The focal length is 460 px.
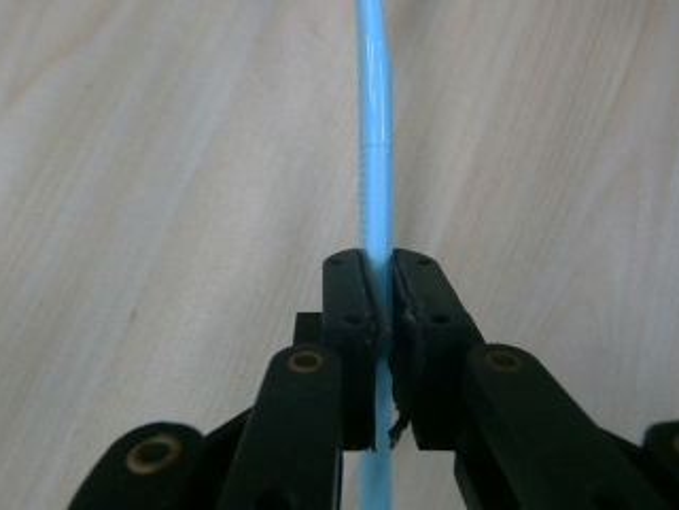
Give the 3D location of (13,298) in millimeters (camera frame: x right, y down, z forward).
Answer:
(-102, 14, 144)

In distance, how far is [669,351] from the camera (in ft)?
0.449

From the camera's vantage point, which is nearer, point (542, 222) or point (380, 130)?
point (380, 130)

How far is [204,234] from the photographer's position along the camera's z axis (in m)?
0.145

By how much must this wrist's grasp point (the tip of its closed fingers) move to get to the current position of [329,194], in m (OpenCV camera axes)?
(-0.013, -0.027, 0.033)

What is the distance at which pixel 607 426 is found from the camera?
0.441 feet

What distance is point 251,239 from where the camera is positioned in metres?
0.145

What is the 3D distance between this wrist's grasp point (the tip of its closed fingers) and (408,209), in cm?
4.0

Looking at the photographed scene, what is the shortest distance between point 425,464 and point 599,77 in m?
0.134

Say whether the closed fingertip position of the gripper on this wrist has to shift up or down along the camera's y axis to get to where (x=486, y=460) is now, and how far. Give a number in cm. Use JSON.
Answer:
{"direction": "down", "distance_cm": 2.3}

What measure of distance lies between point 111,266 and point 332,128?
0.083m

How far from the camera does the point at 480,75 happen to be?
0.150 metres

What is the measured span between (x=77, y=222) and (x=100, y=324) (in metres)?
0.034

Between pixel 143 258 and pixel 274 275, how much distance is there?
4.2 centimetres

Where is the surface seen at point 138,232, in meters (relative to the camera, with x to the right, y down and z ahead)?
(-0.064, -0.007, 0.146)

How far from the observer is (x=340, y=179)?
0.147 metres

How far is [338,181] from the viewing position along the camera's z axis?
0.147 metres

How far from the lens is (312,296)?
0.142 metres

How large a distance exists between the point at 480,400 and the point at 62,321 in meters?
0.131

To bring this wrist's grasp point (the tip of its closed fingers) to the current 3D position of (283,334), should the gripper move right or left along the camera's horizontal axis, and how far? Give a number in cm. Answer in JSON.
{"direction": "left", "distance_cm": 2.7}

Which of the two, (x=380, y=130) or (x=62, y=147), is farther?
(x=62, y=147)

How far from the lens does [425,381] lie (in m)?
0.077

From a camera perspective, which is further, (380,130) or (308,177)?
(308,177)

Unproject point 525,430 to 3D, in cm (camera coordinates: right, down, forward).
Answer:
(2.3, 2.1, 5.6)

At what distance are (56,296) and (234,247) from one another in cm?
5.8
